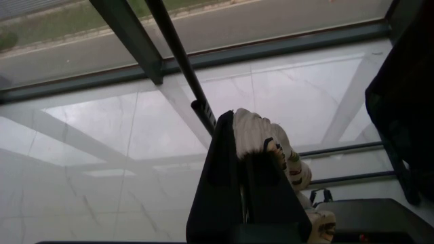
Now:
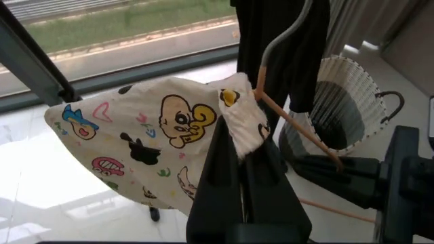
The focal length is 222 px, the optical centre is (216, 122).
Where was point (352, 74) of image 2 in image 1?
out of view
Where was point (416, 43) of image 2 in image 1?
out of view
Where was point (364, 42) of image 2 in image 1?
out of view
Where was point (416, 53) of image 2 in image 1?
out of view
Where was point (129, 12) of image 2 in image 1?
out of view
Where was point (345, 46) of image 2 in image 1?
out of view
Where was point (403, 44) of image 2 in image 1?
out of view
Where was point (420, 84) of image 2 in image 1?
out of view
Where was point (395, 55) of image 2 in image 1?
out of view
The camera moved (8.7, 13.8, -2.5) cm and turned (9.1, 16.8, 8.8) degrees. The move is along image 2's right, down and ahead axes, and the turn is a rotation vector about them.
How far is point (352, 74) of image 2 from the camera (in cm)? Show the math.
In image 1: out of view, so can't triangulate
Estimated depth ≈ 103.2 cm
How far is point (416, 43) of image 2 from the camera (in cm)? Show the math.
In image 1: out of view, so can't triangulate
Estimated depth ≈ 153.0 cm
